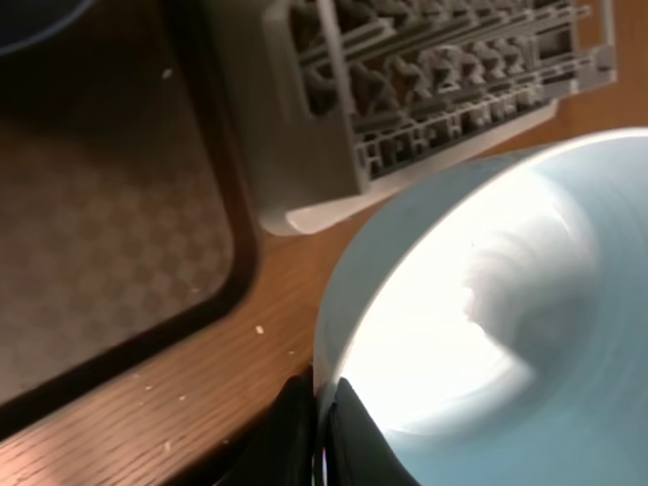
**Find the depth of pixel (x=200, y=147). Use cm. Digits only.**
27.4

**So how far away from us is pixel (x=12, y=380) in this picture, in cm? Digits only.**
20.9

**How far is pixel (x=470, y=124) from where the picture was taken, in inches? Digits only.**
18.2

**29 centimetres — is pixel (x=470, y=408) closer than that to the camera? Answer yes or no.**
yes

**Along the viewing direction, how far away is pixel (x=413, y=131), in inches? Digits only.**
15.7

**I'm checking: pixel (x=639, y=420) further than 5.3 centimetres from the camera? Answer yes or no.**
yes

